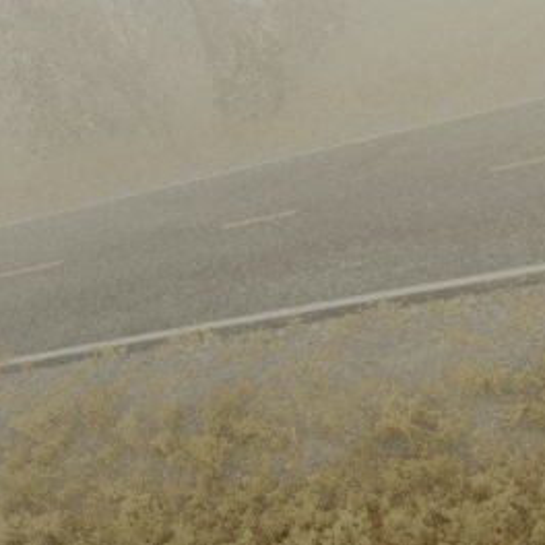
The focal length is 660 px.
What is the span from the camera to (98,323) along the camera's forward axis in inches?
526

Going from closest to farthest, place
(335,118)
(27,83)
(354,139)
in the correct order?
(354,139)
(335,118)
(27,83)

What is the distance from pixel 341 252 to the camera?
41.2ft

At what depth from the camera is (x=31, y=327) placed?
14.1m

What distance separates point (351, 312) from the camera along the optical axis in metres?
11.1

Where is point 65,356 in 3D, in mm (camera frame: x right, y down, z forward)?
(-3889, 1672, 12835)

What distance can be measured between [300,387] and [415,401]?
191cm

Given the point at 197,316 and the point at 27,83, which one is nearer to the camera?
the point at 197,316

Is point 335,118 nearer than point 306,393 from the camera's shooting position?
No

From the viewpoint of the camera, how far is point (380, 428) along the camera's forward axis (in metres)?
8.12

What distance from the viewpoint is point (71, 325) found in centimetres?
1365

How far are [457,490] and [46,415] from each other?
6.72 m

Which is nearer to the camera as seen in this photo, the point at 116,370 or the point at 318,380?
the point at 318,380

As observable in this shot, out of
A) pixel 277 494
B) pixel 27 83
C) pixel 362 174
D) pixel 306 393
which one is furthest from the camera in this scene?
pixel 27 83

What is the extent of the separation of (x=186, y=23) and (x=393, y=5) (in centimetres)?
823

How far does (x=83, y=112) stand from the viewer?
23.2m

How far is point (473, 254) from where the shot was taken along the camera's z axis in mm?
11141

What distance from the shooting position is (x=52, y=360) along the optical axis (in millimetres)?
12893

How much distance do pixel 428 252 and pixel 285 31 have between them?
50.9 feet

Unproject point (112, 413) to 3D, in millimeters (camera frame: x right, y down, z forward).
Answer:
(-2534, 2330, 10659)

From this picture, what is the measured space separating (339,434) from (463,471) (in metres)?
1.82

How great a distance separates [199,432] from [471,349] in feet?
13.9

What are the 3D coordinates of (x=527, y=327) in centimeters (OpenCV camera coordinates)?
(376, 83, 938)
